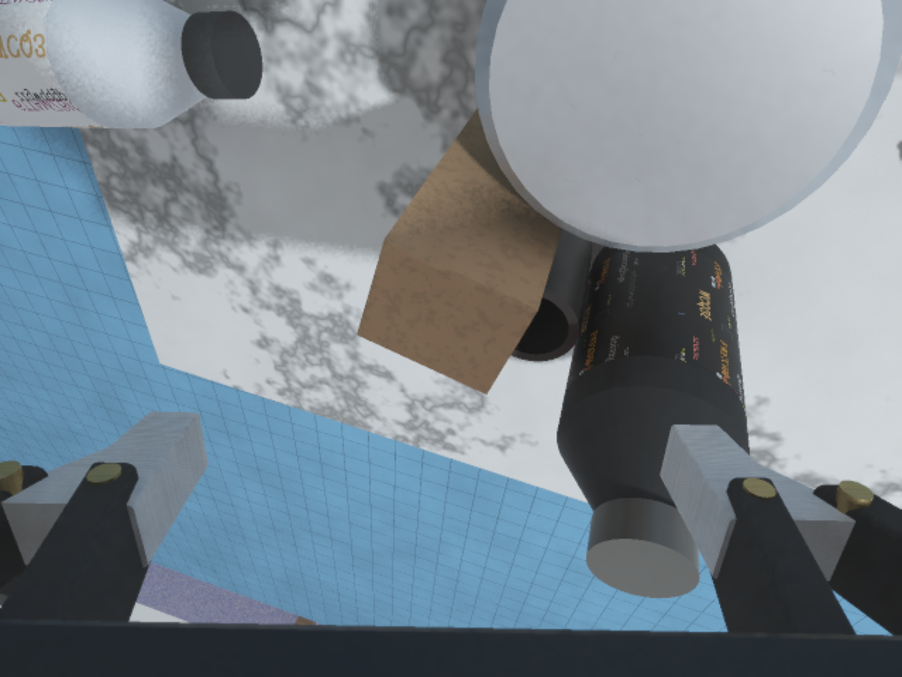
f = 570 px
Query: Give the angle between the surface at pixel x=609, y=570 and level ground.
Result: 0°
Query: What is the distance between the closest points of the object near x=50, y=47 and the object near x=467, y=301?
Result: 89 millimeters
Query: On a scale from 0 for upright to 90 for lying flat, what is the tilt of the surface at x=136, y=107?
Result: 49°
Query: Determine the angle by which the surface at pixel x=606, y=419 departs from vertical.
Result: 32°
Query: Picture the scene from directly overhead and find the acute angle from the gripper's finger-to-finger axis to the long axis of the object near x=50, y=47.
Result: 8°
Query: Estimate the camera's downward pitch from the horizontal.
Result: 45°
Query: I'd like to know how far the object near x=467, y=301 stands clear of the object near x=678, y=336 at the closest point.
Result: 37 millimeters
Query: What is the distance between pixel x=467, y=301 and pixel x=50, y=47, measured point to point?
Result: 197 millimeters
